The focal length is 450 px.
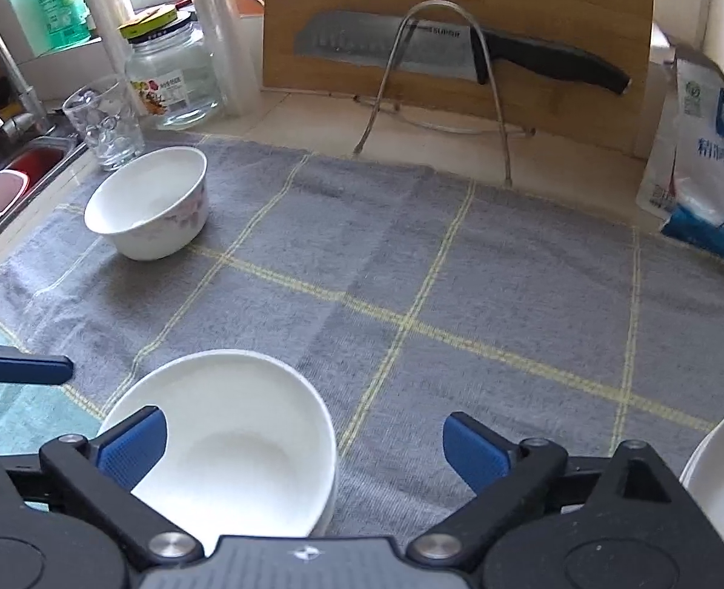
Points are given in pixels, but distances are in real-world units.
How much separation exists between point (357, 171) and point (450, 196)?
87mm

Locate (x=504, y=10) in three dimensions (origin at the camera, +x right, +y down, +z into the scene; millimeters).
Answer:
(121, -226, 298)

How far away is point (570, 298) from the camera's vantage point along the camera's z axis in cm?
28.8

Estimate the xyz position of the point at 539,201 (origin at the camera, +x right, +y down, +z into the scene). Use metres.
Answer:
(0.149, -0.077, 0.351)

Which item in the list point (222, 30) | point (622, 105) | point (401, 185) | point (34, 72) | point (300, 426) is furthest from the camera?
point (34, 72)

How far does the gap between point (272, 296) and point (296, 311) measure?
0.02 m

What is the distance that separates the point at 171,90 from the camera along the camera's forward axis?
458 mm

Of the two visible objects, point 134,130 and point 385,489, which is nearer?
point 385,489

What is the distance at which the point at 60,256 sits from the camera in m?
0.37

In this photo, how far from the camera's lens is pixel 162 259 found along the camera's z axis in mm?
347

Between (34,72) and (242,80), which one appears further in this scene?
(34,72)

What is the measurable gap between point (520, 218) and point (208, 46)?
380mm

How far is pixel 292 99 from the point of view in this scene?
1.686 ft

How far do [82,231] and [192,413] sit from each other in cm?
32.4

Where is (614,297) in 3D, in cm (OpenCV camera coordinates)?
(18.0, 0.1, 28.6)

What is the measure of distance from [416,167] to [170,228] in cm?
21.5

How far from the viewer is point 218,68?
460 millimetres

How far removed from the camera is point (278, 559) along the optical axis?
54mm

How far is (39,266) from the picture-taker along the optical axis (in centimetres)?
36.4

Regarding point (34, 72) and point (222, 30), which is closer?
point (222, 30)

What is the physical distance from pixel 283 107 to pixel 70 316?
33.9 centimetres

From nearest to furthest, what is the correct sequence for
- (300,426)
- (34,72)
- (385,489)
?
(300,426)
(385,489)
(34,72)

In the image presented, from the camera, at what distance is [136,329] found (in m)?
0.30
